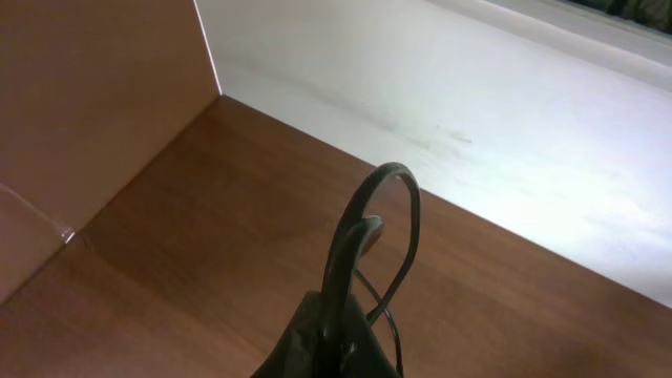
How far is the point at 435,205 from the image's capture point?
2.295ft

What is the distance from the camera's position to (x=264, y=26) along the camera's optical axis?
1.946 feet

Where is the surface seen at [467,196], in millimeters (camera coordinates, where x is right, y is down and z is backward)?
(257, 13, -671)

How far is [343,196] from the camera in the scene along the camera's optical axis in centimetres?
69.1

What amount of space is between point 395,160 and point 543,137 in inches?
10.68

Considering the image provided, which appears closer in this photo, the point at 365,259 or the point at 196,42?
the point at 365,259

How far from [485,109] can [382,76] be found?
16.7cm

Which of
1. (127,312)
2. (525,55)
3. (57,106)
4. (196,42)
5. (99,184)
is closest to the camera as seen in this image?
(525,55)

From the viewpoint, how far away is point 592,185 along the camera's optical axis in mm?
513

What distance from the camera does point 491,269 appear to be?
63.7 centimetres

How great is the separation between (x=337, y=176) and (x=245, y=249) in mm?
237

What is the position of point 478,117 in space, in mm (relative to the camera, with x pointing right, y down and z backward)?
(217, -113, -522)

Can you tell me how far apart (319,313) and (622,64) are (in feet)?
1.559

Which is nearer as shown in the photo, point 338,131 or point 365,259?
point 365,259

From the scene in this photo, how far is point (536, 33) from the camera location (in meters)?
0.397

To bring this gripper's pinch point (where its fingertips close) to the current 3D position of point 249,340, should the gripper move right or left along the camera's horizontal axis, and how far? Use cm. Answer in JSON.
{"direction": "left", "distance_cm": 13.8}

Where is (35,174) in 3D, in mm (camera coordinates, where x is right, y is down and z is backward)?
(-447, -23, -499)

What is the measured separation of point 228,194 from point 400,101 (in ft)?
1.213

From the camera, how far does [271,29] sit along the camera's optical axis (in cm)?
59.1

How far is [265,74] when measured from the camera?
68.7 centimetres

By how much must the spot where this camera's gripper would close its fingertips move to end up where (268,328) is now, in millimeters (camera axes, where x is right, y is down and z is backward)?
(-110, 189, -454)

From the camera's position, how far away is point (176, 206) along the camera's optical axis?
0.645 meters

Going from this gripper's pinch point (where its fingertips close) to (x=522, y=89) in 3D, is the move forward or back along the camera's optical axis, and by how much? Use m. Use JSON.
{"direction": "forward", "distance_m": 0.360}

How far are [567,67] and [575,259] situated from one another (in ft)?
1.371

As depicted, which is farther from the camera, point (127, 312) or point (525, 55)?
point (127, 312)

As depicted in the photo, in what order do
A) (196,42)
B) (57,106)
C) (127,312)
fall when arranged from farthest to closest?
(196,42) > (127,312) > (57,106)

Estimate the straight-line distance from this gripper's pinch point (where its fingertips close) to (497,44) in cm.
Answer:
44.8
